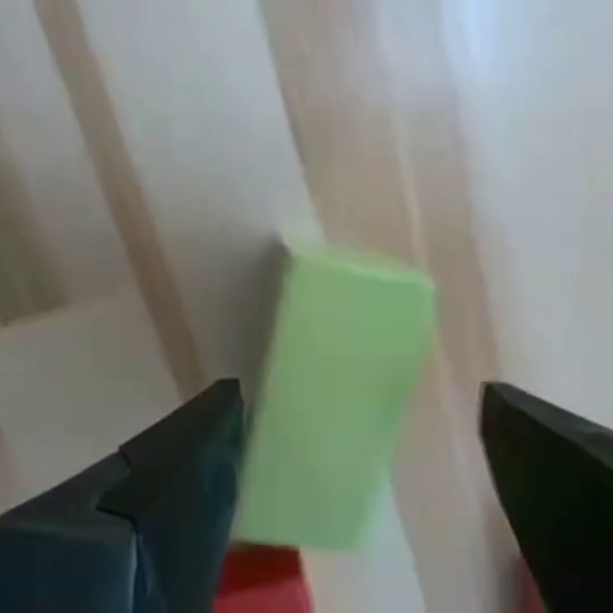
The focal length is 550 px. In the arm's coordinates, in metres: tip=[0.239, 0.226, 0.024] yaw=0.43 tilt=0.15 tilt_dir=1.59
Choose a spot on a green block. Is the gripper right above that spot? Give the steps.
Green block: at (351, 338)
Spot straight below the gripper: (368, 398)
Gap right in the image ≈ -0.004 m
Gap up in the image ≈ 0.014 m
Image right, in the arm's axes = (cos(yaw), sin(yaw)) = (cos(0.43), sin(0.43)) = (0.909, 0.417)
Image up, in the arm's axes = (-sin(yaw), cos(yaw)) = (-0.417, 0.909)
Move = gap right × image right + gap up × image up = -0.004 × (0.909, 0.417) + 0.014 × (-0.417, 0.909) = (-0.009, 0.011) m
New position = tip + move = (0.239, 0.226) + (-0.009, 0.011) = (0.230, 0.237) m
Length of the move = √((-0.009)² + 0.011²) = 0.014 m
Lined up (within 0.02 m)? 0.014 < 0.02, so yes
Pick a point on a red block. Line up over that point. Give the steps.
Red block: at (261, 588)
Spot straight below the gripper: (368, 398)
Gap right in the image ≈ -0.023 m
Gap up in the image ≈ -0.054 m
Image right, in the arm's axes = (cos(yaw), sin(yaw)) = (cos(0.43), sin(0.43)) = (0.909, 0.417)
Image up, in the arm's axes = (-sin(yaw), cos(yaw)) = (-0.417, 0.909)
Move = gap right × image right + gap up × image up = -0.023 × (0.909, 0.417) + (-0.054) × (-0.417, 0.909) = (0.002, -0.059) m
New position = tip + move = (0.239, 0.226) + (0.002, -0.059) = (0.241, 0.167) m
Length of the move = √(0.002² + (-0.059)²) = 0.059 m
Lined up before moving (within 0.02 m)? 0.059 ≥ 0.02, so no
